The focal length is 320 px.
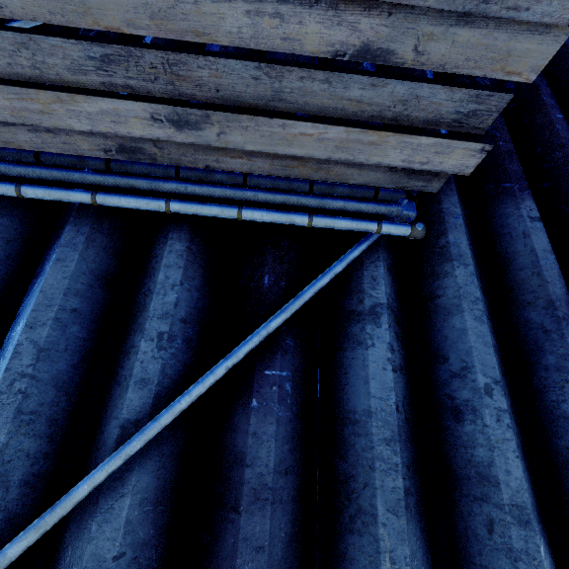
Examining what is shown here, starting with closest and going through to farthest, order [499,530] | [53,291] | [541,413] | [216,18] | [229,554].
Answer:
1. [216,18]
2. [229,554]
3. [499,530]
4. [53,291]
5. [541,413]

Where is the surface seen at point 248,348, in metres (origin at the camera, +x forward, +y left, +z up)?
(1.33, 0.15, -0.26)

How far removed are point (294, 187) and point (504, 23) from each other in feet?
3.23

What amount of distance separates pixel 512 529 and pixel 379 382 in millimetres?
675

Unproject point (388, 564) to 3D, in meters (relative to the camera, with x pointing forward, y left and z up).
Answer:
(1.14, -0.36, -0.97)

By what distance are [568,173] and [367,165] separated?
65.8 inches

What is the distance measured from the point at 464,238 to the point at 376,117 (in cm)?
93

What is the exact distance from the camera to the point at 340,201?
1617 mm

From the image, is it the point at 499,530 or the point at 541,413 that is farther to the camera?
the point at 541,413

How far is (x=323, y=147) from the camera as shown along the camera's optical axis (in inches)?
52.1

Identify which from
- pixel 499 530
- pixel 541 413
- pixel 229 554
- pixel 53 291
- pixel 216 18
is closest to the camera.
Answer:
pixel 216 18

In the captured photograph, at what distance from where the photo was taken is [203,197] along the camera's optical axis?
5.69 ft

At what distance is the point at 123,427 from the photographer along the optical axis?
123 centimetres

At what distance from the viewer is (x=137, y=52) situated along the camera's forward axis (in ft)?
3.42

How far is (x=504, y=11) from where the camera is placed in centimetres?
89

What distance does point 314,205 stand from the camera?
1624 mm

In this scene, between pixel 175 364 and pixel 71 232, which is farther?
pixel 71 232

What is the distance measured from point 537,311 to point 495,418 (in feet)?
2.22

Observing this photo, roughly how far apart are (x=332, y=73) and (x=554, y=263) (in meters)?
1.61

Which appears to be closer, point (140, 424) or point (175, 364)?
point (140, 424)

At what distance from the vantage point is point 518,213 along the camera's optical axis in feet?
6.23

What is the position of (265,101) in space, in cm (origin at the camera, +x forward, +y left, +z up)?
(118, 7, 70)

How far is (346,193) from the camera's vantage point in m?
1.67
